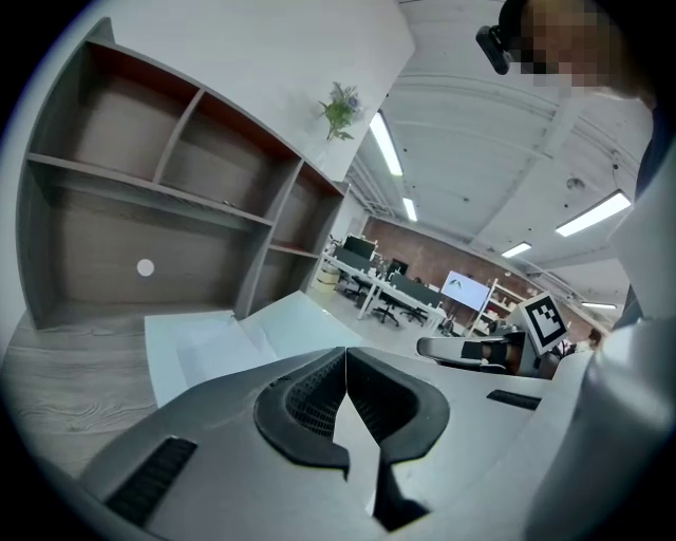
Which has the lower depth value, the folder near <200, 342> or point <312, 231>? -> The folder near <200, 342>
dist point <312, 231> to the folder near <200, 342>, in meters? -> ~0.57 meters
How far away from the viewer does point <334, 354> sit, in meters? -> ~0.10 meters
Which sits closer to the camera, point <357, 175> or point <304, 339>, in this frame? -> Point <304, 339>
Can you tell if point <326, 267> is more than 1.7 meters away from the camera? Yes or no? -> Yes
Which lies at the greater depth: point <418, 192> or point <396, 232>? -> Point <396, 232>
